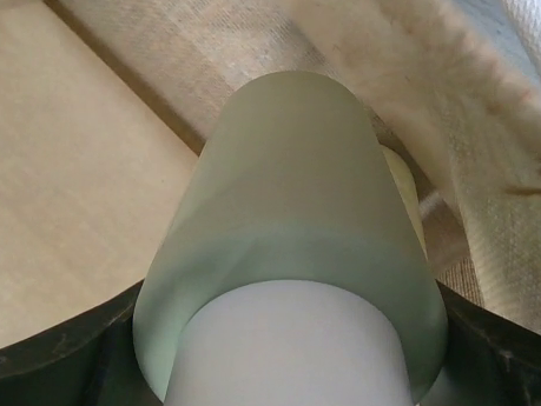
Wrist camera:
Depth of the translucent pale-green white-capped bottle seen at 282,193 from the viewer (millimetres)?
94mm.

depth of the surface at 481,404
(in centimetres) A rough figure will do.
8cm.

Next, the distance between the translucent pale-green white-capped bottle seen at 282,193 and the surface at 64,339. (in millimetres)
51mm.

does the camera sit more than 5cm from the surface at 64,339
Yes.

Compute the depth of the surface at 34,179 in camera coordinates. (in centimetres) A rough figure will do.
24cm.

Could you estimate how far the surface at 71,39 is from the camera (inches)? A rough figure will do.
12in.

